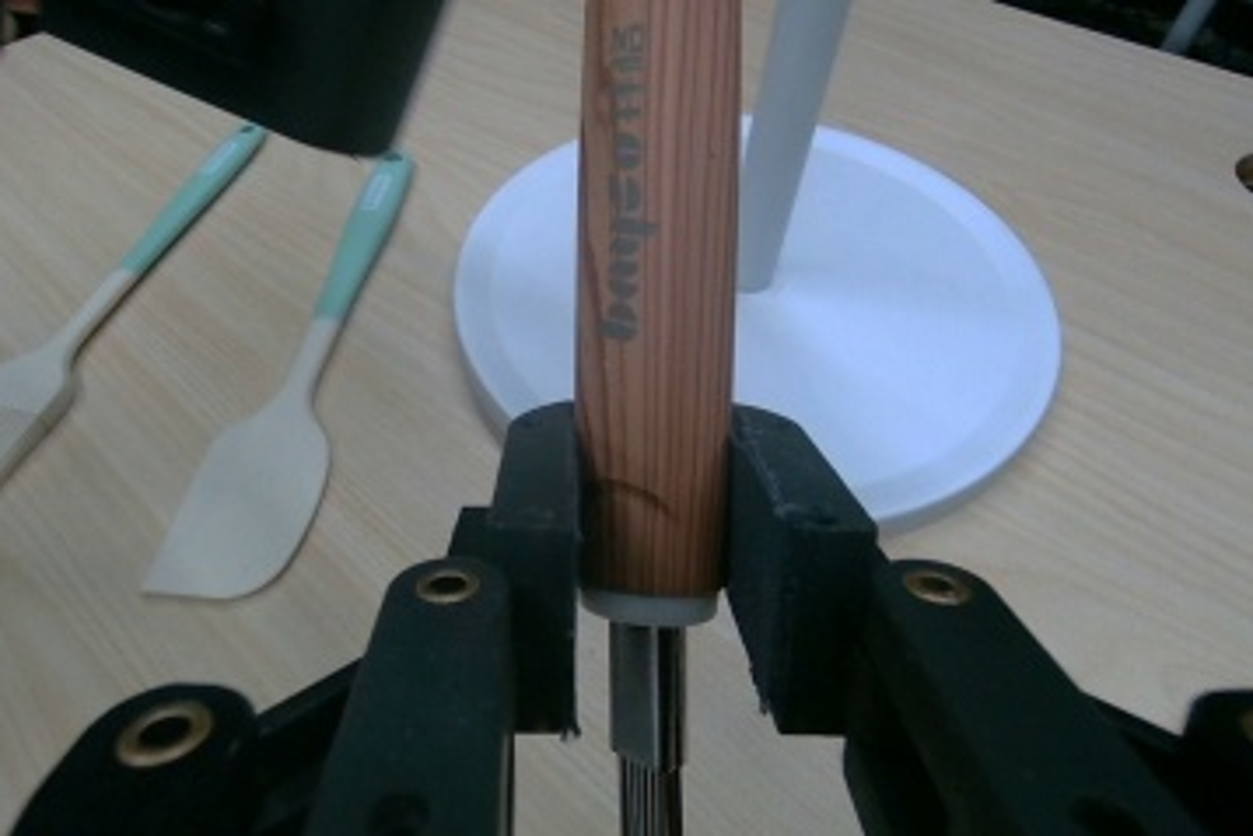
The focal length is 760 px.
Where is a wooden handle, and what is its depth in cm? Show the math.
Location: (659, 113)
Endpoints: (579, 299), (733, 299)
Size in pixels = 733 − 579 = 154 px
Actual size ≈ 1.8 cm
Depth = focal length × actual size / size in pixels = 760 × 1.8 / 154 = 8.9 cm
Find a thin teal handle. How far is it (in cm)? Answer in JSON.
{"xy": [376, 211], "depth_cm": 30.3}
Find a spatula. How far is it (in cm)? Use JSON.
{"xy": [243, 522], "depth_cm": 22.4}
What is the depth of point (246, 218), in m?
0.313
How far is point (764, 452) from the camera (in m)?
0.088
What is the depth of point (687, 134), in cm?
8.3
